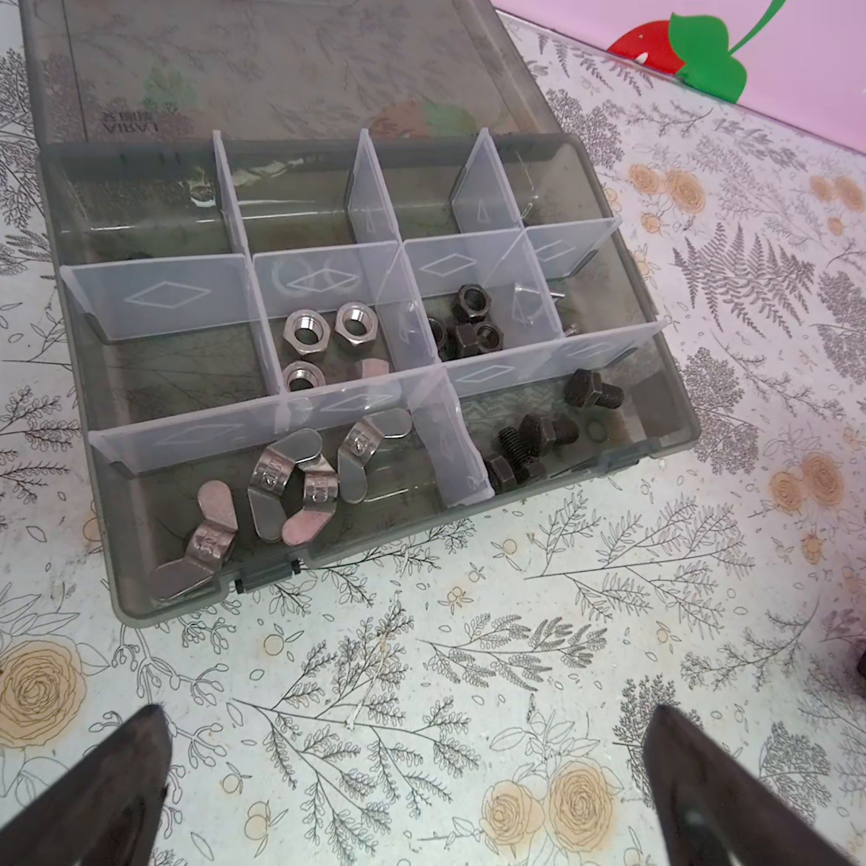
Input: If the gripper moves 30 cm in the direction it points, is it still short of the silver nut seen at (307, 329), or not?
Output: no
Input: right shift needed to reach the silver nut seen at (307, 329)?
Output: no
